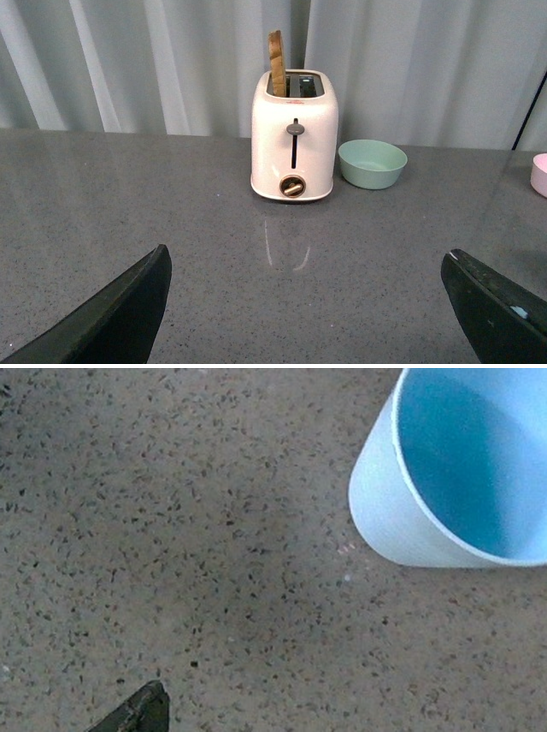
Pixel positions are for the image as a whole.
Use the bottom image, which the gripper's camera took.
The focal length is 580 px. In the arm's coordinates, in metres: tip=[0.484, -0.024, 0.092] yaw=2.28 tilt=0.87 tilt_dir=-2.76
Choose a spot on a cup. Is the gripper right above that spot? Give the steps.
Cup: at (393, 508)
Going straight down, the gripper lands at: (252, 712)
Gap right in the image ≈ 0.025 m
Gap up in the image ≈ 0.059 m
Image right, in the arm's axes = (cos(yaw), sin(yaw)) = (cos(2.28), sin(2.28)) = (-0.651, 0.759)
Image up, in the arm's axes = (-sin(yaw), cos(yaw)) = (-0.759, -0.651)
Move = gap right × image right + gap up × image up = 0.025 × (-0.651, 0.759) + 0.059 × (-0.759, -0.651) = (-0.061, -0.019) m
Goal = tip + move = (0.484, -0.024) + (-0.061, -0.019) = (0.423, -0.043) m
Length of the move = √((-0.061)² + (-0.019)²) = 0.064 m
Lined up (within 0.02 m)? 0.064 ≥ 0.02, so no
